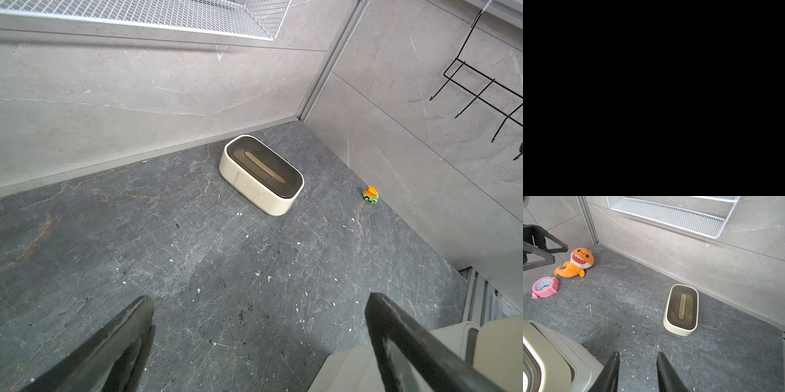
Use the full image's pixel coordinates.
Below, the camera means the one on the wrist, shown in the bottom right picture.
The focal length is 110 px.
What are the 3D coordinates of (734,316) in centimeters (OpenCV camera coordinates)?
(35.2, 9.1, 54.5)

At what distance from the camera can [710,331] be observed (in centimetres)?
49.4

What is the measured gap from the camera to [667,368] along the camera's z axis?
0.076 metres

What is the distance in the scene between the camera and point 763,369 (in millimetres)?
440

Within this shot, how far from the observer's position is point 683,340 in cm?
46.1

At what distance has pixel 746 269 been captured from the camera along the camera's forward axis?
0.473 metres

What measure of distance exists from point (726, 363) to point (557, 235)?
1.014 meters

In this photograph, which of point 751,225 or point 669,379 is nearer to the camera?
point 669,379

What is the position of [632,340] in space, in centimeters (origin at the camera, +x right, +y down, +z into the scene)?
(-9.0, 17.6, 43.9)

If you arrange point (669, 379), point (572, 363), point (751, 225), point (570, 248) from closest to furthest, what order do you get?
point (669, 379)
point (572, 363)
point (751, 225)
point (570, 248)

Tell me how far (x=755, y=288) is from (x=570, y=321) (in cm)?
79.6

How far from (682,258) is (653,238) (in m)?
0.179

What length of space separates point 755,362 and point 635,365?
1.423ft

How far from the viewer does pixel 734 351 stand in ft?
1.514

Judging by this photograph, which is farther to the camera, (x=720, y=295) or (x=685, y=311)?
(x=720, y=295)

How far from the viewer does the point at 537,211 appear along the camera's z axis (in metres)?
0.470

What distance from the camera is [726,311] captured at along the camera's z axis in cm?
55.4
